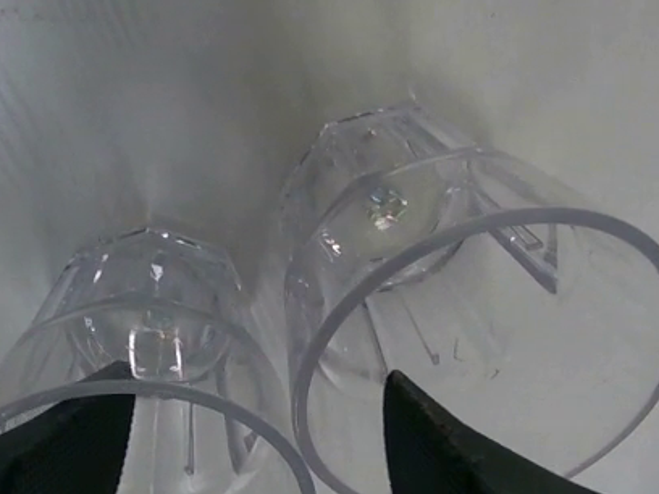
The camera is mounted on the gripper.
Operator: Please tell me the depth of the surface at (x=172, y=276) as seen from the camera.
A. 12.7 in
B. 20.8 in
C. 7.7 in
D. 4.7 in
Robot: C
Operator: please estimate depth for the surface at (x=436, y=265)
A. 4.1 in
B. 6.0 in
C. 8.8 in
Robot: C
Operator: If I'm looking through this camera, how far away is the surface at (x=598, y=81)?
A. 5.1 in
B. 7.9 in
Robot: B
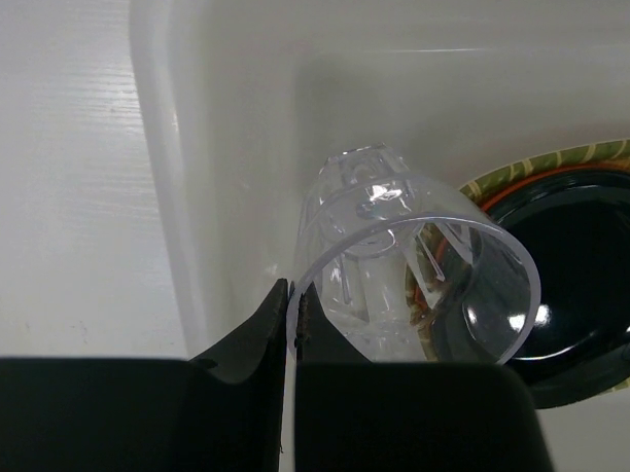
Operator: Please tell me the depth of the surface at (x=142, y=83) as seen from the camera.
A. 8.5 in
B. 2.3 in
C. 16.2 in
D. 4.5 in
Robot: A
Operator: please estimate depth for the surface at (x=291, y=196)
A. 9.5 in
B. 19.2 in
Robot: A
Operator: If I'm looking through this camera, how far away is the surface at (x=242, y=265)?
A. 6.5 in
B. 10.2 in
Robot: B
